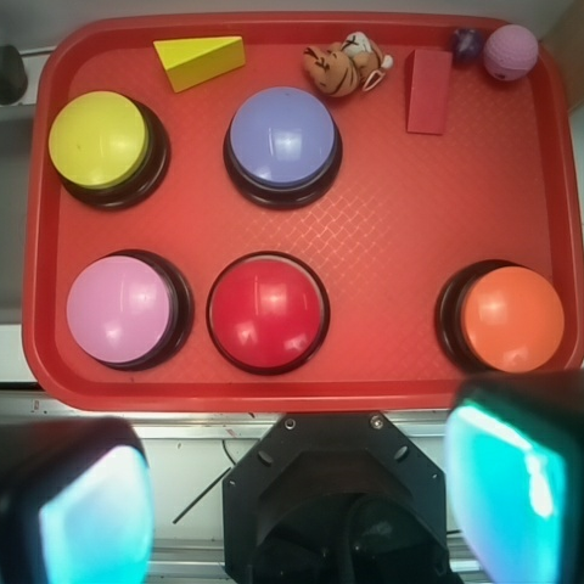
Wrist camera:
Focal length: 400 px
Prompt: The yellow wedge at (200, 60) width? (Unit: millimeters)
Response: Roughly 30 millimeters.

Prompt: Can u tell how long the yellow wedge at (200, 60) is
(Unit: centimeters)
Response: Estimated 6 centimeters.

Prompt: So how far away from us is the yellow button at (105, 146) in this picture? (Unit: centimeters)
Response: Estimated at 27 centimeters.

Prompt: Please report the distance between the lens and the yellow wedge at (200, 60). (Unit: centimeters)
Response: I'd estimate 28 centimeters.

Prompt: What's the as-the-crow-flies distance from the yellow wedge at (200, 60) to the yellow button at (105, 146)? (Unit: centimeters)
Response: It's about 9 centimeters.

